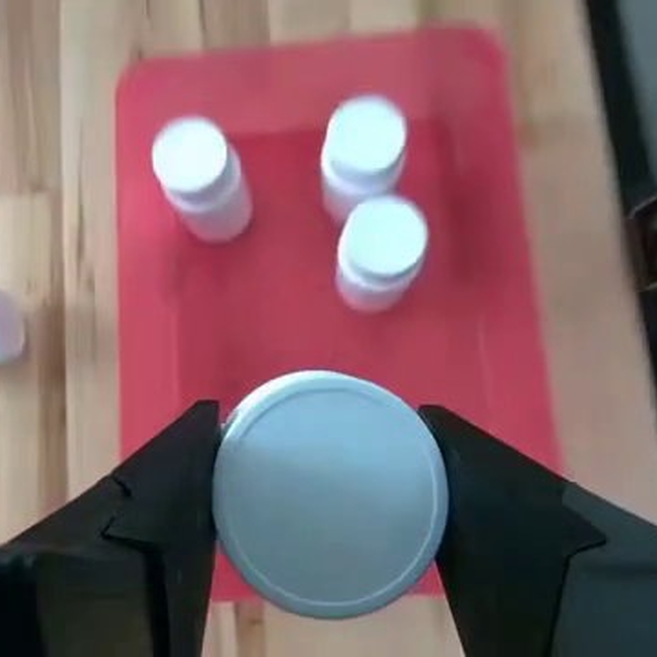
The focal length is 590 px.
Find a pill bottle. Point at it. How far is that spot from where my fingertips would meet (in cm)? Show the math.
Where the fingertips would meet: pixel (329, 437), depth ≈ 11.0 cm
Pill bottle: pixel (329, 511), depth ≈ 8.5 cm
Ahead = object depth - fingertip depth = 8.5 - 11.0 = -2.5 cm
Right of the fingertips ≈ -0.2 cm
Down from the fingertips ≈ 0.7 cm
Distance = sqrt(ahead^2 + right^2 + down^2) = sqrt((-2.5)^2 + (-0.2)^2 + 0.7^2) = 2.6 cm
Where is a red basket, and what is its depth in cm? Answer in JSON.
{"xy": [499, 347], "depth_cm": 30.7}
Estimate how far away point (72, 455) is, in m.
0.330
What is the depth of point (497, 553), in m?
0.075
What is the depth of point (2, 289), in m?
0.349
